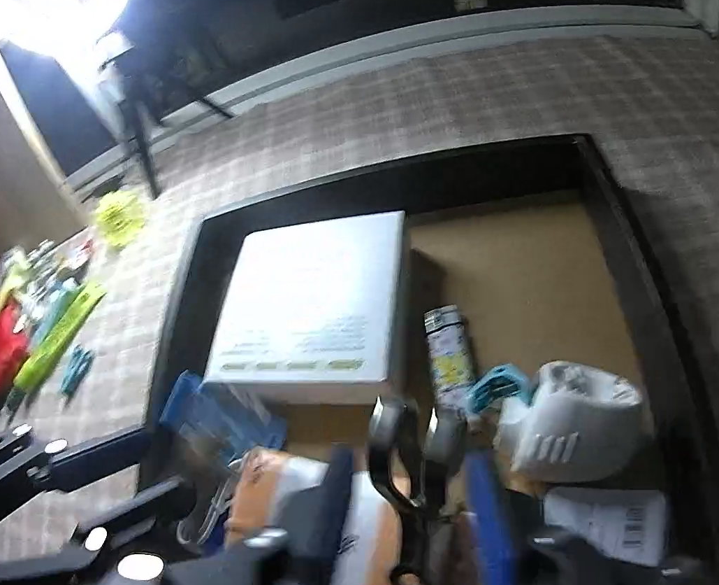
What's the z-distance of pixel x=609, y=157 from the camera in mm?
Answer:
323 mm.
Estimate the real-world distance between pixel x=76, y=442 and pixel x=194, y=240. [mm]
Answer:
roughly 220 mm
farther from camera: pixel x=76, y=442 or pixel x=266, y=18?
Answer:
That would be pixel x=266, y=18.
